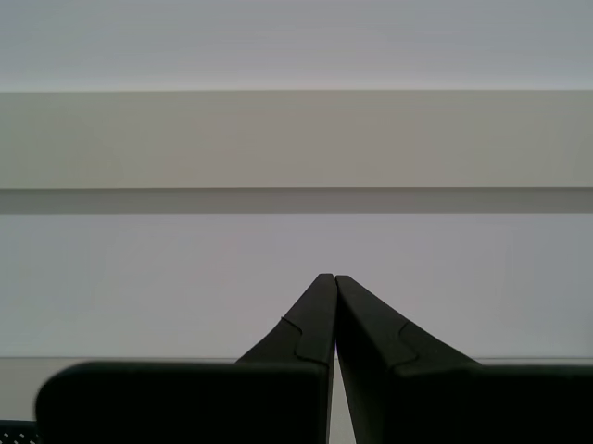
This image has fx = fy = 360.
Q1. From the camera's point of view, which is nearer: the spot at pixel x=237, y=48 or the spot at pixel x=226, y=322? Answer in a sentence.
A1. Of the spot at pixel x=237, y=48 and the spot at pixel x=226, y=322, the shallower in depth is the spot at pixel x=237, y=48.

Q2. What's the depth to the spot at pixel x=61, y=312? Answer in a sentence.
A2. The spot at pixel x=61, y=312 appears at a camera distance of 558mm.

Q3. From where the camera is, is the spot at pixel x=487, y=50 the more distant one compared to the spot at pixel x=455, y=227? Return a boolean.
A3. false

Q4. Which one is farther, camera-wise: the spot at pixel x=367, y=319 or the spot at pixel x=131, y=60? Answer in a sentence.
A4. Comparing the spot at pixel x=367, y=319 with the spot at pixel x=131, y=60, the object at greater depth is the spot at pixel x=131, y=60.

